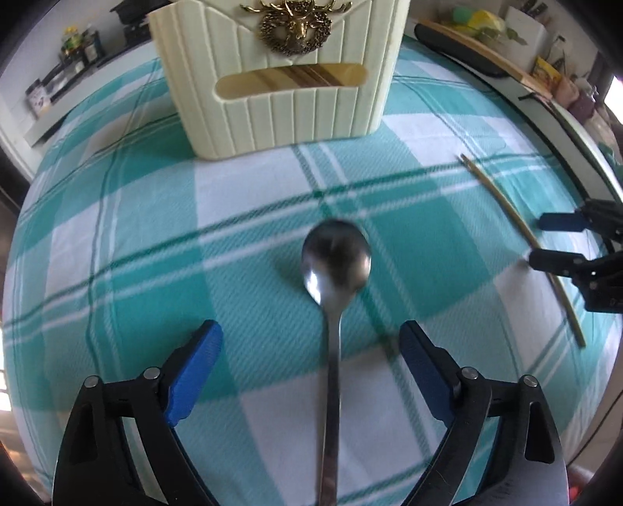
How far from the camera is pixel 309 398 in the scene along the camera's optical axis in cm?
10.1

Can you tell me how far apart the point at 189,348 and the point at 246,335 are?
0.110 ft

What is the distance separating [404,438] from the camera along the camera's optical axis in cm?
9.1

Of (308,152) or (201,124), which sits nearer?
(201,124)

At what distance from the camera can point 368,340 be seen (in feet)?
0.373

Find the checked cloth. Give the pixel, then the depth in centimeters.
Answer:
[136,234], 13.6 centimeters

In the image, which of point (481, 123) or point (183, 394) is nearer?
point (183, 394)

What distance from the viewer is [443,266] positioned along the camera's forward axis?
132 millimetres

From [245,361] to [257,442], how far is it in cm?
4.4

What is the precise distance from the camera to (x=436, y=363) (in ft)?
0.243

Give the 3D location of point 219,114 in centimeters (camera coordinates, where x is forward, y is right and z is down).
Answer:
(12.7, -5.8, -9.2)

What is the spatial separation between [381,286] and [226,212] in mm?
102

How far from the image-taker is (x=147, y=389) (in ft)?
0.192

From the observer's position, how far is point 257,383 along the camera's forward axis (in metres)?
0.104

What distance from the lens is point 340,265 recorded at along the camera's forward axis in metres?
0.113

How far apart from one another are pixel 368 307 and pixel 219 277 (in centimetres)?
8.2

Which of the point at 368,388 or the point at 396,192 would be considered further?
the point at 396,192

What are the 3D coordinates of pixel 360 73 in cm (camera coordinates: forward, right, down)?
(12.1, 3.3, -12.0)
